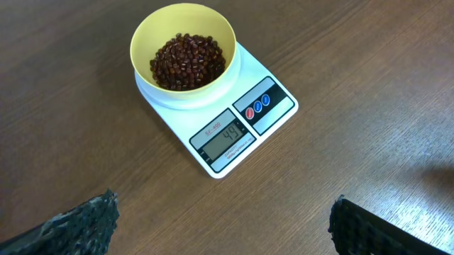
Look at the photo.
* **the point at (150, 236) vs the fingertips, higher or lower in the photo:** Lower.
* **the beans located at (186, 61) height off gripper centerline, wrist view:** 2.0 cm up.
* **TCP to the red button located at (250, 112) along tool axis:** 21.0 cm.
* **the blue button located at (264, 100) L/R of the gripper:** Right.
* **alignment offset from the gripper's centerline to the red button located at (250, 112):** 3.0 cm to the right, then 4.3 cm down.
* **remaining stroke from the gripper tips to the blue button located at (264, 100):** 22.2 cm.
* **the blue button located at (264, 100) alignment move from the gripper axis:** 5.0 cm to the right, then 3.1 cm down.
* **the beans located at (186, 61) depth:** 28.9 cm.
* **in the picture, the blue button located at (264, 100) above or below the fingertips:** Above.
